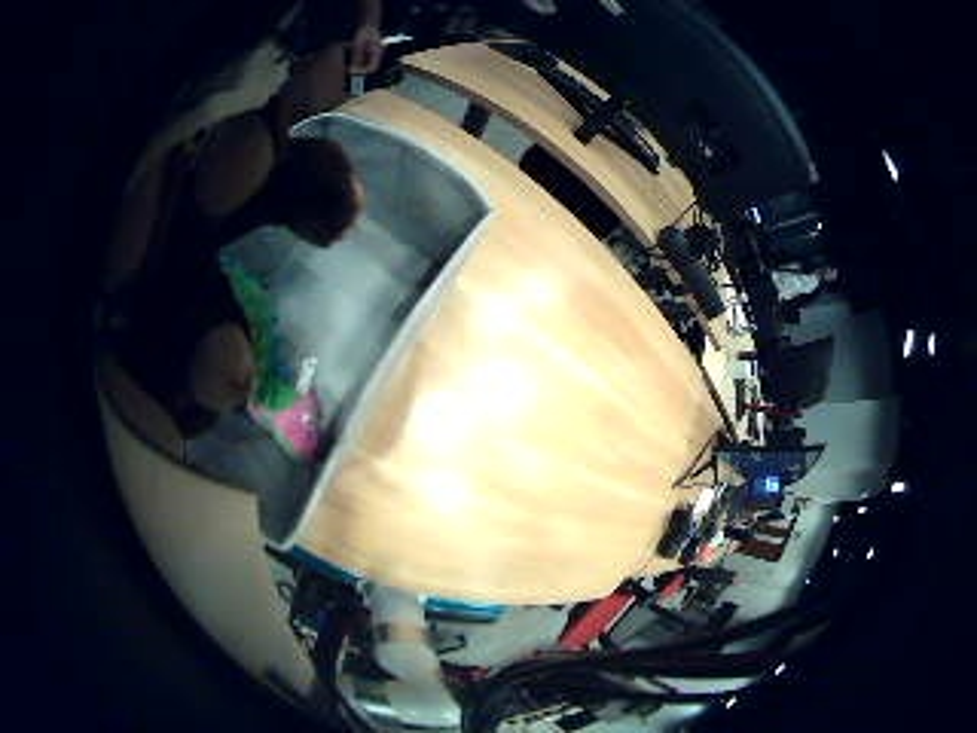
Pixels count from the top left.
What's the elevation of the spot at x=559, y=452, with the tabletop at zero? 0.0 centimetres
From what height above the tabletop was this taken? 31.5 centimetres
